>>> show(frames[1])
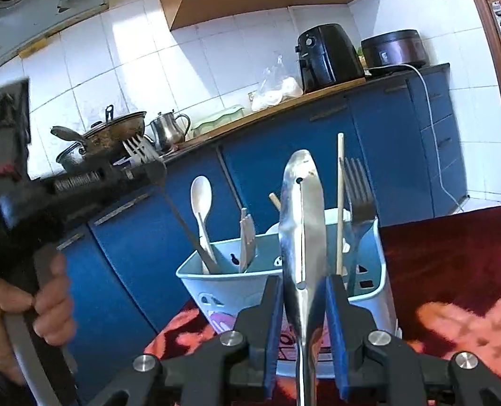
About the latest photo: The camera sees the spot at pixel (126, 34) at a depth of 1018mm.
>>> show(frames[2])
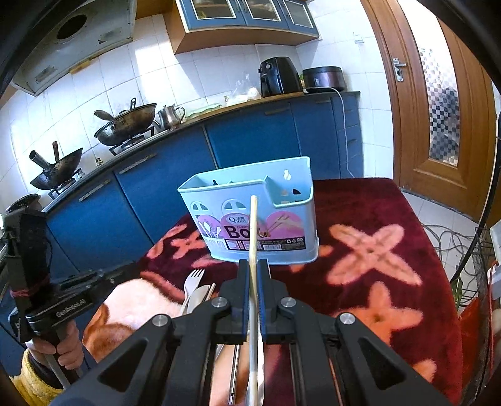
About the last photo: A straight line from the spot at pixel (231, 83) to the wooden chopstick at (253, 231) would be 1357mm long.
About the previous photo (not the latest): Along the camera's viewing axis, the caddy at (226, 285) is 238mm out.
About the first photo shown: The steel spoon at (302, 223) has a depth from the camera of 131mm.
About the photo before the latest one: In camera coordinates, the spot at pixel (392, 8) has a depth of 1194mm.
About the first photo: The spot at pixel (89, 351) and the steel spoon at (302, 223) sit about 800mm from each other.
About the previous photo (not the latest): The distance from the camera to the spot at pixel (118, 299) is 667mm.
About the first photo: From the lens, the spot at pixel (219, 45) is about 1188mm away.
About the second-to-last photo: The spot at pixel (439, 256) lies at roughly 321mm from the camera.
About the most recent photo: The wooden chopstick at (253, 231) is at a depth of 140mm.
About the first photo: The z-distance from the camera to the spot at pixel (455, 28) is 947mm.
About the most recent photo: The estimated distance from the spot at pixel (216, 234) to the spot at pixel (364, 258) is 228mm.
